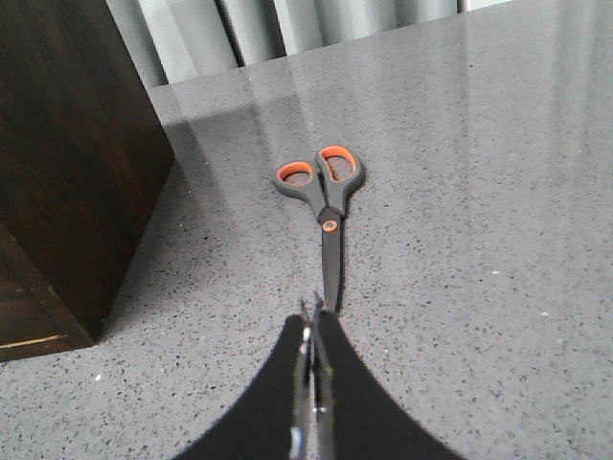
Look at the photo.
Is it more than 90 cm from the camera to the surface at x=510, y=157?
no
Checking: how far is the surface at x=147, y=381 from my camera right now?
approximately 28.0 cm
Say which is more distant from the camera: the surface at x=517, y=305 or the surface at x=486, y=411.
the surface at x=517, y=305
What is the direct line distance between the surface at x=517, y=305 and the surface at x=510, y=157?
approximately 15.7 cm
In this picture, how far from the camera is the surface at x=271, y=439?
approximately 6.5 cm
What's the depth to the surface at x=245, y=327?
approximately 29.8 cm
